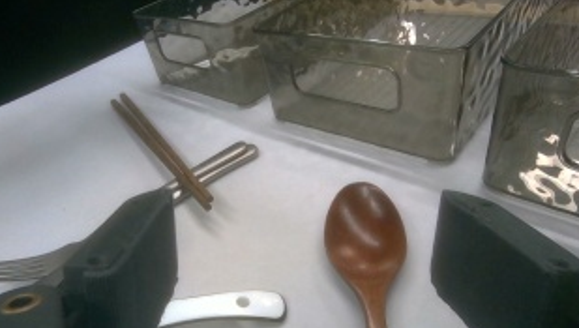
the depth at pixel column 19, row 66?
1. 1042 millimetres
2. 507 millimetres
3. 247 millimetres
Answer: 1
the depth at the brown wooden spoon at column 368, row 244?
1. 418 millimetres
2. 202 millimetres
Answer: 2
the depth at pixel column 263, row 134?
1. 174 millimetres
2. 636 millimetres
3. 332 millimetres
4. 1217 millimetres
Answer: 3
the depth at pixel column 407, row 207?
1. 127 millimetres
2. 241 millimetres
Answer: 2
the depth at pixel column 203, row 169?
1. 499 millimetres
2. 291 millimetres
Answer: 2
